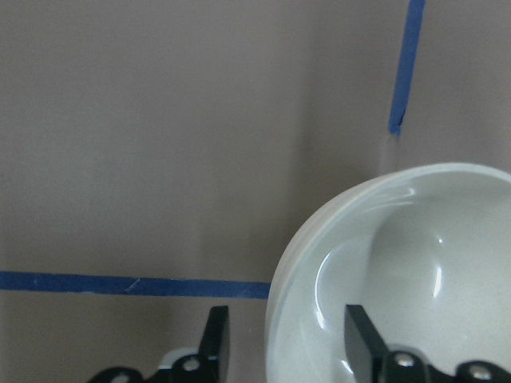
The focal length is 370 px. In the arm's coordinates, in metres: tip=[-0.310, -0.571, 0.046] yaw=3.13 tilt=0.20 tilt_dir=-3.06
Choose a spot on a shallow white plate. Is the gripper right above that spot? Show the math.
Shallow white plate: at (412, 245)
Spot straight below the gripper: (261, 284)
Error right in the image ≈ 0.091 m
Error up in the image ≈ 0.018 m
Image right, in the arm's axes = (cos(yaw), sin(yaw)) = (cos(3.13), sin(3.13)) = (-1.000, 0.012)
Image up, in the arm's axes = (-sin(yaw), cos(yaw)) = (-0.012, -1.000)
Move = error right * image right + error up * image up = 0.091 * (-1.000, 0.012) + 0.018 * (-0.012, -1.000) = (-0.091, -0.017) m
Goal = tip + move = (-0.310, -0.571) + (-0.091, -0.017) = (-0.401, -0.588) m
Length of the move = sqrt((-0.091)^2 + (-0.017)^2) = 0.093 m
Lined up (within 0.02 m)? 0.093 >= 0.02, so no
